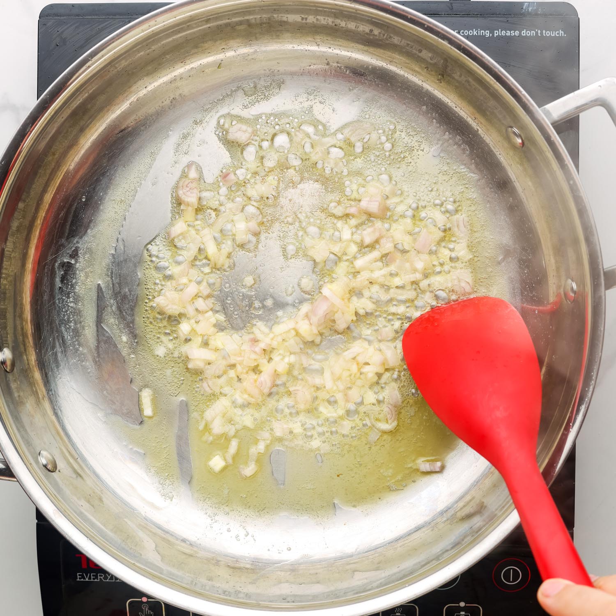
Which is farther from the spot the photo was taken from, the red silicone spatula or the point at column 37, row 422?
I'd go with the point at column 37, row 422.
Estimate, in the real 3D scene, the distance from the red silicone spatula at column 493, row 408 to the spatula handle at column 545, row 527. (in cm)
Approximately 6.1 cm.
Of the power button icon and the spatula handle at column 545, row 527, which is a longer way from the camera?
The power button icon is the farther one.
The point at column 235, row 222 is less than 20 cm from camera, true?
No
